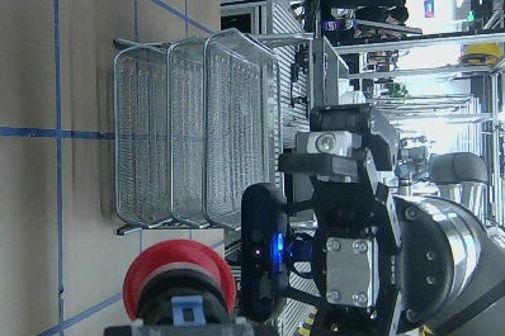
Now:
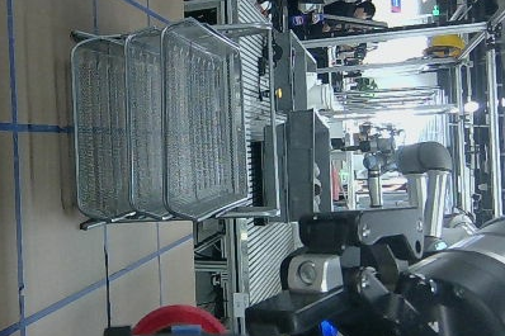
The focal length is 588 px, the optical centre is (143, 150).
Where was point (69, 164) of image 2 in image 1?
[108, 170]
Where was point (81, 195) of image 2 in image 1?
[120, 201]
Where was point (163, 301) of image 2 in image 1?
hidden
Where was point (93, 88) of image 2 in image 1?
[133, 95]
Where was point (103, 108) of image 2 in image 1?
[143, 115]
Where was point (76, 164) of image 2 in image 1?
[115, 170]
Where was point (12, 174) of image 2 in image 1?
[54, 179]
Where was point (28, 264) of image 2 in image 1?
[68, 268]
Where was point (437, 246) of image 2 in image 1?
moved
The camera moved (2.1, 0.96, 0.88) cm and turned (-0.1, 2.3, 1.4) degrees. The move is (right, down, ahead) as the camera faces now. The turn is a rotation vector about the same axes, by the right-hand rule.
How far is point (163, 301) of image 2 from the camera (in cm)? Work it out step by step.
Same point in image 1: hidden, so can't triangulate
Estimated depth ≈ 117.2 cm
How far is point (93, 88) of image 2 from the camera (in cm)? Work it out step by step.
Same point in image 1: (133, 95)
Lens distortion: small
Corrected for the turn = (133, 95) rotated by (0.1, -2.3, -1.4) degrees = (108, 94)
Parallax in x = 108 - 93 = 15 px
Pixels from centre = 108 - 143 = -35 px
Depth = (focal length · move right - pixels from centre · move ahead) / parallax = (588 · 2.1 - (-35) · 0.88) / 15 = (1234.8 - (-30.8)) / 15 = 1265.6 / 15 = 84.4 cm
